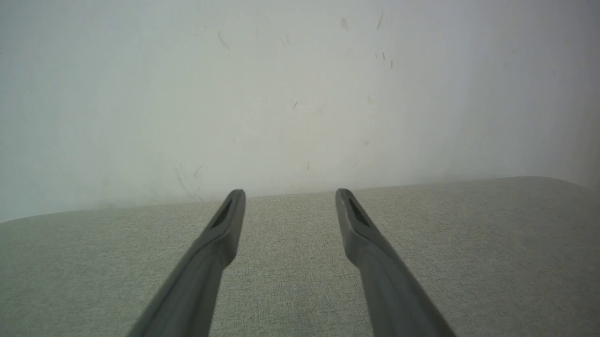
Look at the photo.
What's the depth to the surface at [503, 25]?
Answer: 411 mm
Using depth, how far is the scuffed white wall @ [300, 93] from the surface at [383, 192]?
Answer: 224 mm
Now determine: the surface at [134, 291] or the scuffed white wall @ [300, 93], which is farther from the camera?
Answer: The scuffed white wall @ [300, 93]
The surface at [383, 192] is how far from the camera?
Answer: 353 mm
